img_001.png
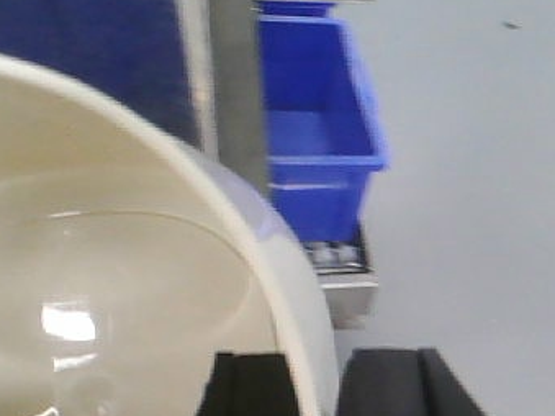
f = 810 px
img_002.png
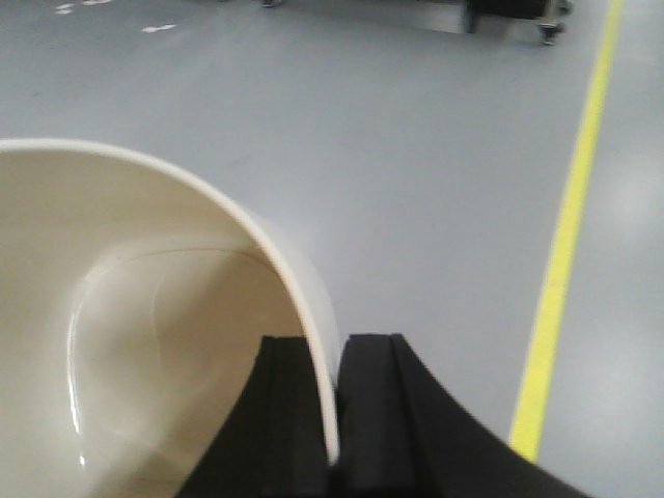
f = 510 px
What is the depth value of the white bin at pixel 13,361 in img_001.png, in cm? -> 18 centimetres
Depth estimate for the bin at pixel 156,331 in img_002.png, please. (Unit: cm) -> 16 centimetres
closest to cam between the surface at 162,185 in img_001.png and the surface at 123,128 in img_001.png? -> the surface at 123,128 in img_001.png
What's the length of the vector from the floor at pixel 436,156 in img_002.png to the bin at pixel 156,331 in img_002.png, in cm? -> 163 centimetres
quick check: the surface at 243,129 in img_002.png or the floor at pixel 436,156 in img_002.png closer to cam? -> the floor at pixel 436,156 in img_002.png
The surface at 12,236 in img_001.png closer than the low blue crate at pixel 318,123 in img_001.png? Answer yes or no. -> yes
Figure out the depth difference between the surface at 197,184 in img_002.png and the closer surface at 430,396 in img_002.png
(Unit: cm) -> 5 centimetres
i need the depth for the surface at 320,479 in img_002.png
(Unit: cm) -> 8 centimetres
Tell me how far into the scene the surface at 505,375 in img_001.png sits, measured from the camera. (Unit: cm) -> 127 centimetres
